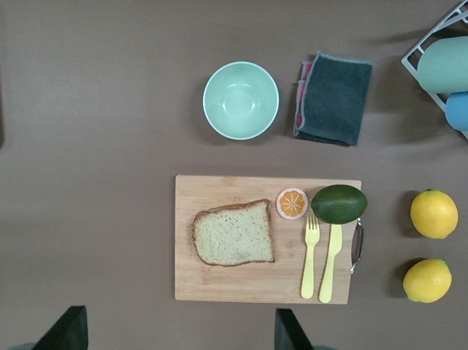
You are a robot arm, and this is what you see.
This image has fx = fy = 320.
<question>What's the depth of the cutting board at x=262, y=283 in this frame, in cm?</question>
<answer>60.1 cm</answer>
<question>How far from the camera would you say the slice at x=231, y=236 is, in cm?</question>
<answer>56.7 cm</answer>
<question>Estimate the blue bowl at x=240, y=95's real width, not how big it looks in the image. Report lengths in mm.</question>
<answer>119 mm</answer>
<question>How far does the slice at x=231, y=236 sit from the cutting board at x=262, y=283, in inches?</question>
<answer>4.6 in</answer>
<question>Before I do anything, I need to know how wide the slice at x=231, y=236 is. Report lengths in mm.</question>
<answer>139 mm</answer>
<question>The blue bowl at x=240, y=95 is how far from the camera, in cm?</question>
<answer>53.7 cm</answer>
